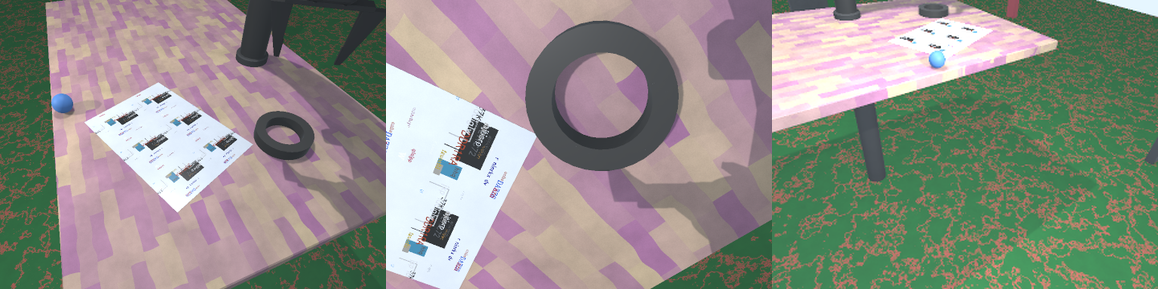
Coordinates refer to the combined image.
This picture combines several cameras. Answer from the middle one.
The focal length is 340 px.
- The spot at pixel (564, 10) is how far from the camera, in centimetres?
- It's about 25.3 centimetres away.
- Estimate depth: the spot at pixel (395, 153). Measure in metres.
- Somewhere near 0.308 metres.
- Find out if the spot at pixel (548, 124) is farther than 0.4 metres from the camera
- No.
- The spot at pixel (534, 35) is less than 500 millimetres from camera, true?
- Yes.
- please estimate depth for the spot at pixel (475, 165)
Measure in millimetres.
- It's roughly 310 millimetres from the lens.
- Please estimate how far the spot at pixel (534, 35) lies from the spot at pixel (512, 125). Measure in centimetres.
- The distance is about 7.7 centimetres.
